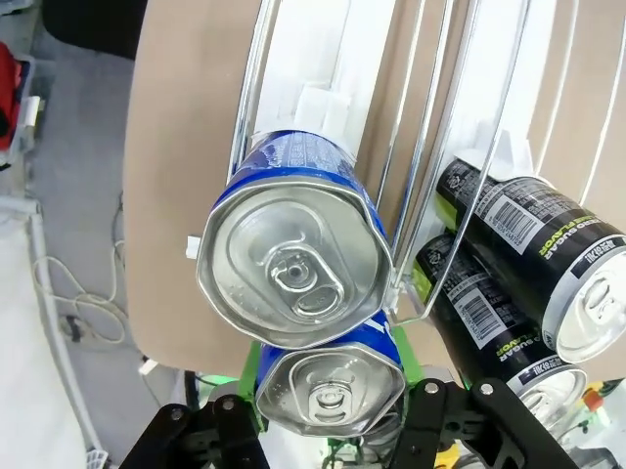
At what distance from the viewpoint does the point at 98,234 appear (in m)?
1.172

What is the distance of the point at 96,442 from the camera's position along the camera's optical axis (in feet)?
5.747

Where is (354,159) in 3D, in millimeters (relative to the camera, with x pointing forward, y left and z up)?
(215, -22, 58)

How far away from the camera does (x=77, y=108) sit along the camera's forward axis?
960mm

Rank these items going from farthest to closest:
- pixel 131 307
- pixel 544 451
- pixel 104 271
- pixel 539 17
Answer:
pixel 104 271 > pixel 131 307 > pixel 539 17 > pixel 544 451

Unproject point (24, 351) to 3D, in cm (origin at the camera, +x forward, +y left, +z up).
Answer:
(113.7, 131.6, -43.9)

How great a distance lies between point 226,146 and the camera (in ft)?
0.692

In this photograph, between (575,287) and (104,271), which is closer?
(575,287)

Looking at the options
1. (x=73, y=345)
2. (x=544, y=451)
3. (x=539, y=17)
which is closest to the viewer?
(x=544, y=451)

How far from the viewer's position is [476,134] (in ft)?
0.695

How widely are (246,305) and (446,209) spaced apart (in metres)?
0.155

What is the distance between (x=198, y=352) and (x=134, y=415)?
1.848 meters

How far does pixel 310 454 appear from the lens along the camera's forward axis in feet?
1.401

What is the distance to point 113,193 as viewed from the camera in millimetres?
1112

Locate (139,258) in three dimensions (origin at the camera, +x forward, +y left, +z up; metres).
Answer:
(0.244, 0.137, -0.004)

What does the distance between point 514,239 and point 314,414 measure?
0.107 metres

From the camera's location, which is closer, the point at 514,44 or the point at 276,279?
the point at 276,279

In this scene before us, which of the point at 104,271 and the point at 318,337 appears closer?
the point at 318,337

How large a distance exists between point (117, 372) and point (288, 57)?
178.1 cm

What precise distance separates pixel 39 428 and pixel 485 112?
6.739 ft

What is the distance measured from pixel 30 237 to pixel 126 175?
4.607 feet

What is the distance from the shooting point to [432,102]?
204 mm

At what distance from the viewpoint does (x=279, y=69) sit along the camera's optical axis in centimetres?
18.8
